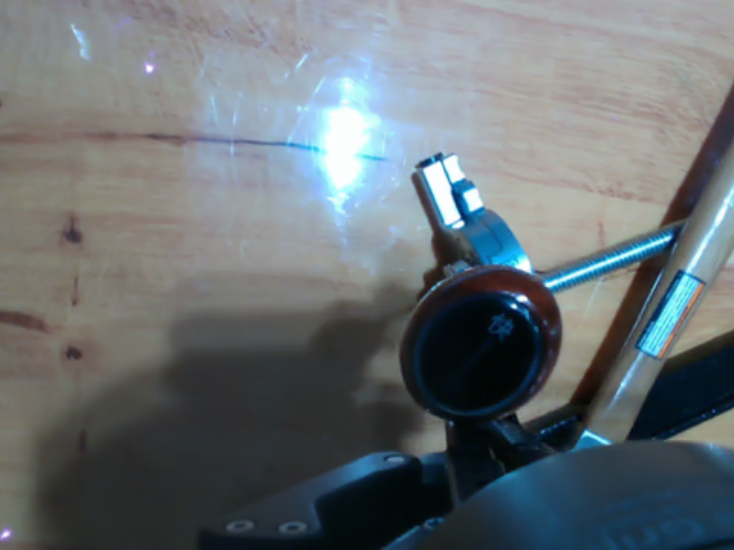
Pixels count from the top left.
How far into the scene is the spot at pixel (153, 524), counting from the camera, in inches?
=> 17.4
the camera and the spot at pixel (266, 379) more than 40 inches apart? Yes or no?
=> no
Please verify whether the lens is less than 34 inches from the spot at pixel (454, 158). Yes or no?
=> yes
How far into the scene is the spot at pixel (87, 170), counting from the camera, in inches?
=> 16.5
Quick one: depth of the spot at pixel (352, 341), in inches?
=> 17.6
